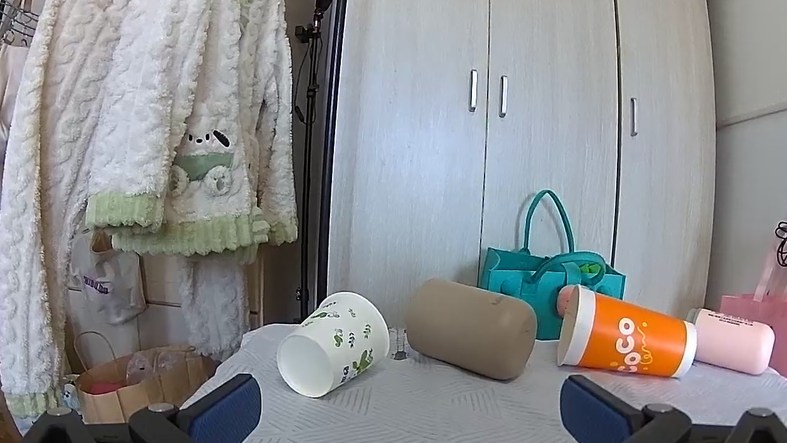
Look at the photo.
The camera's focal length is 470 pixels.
Query: Would moving the orange cup at pixel [604, 333] leftward in the camera view bring it horizontally closer to the white paper cup at pixel [345, 336]?
Result: yes
Query: If a pointer moved straight across the picture from right to left, would it pass the pink bottle at pixel [729, 342] before the white paper cup at pixel [345, 336]?
Result: yes
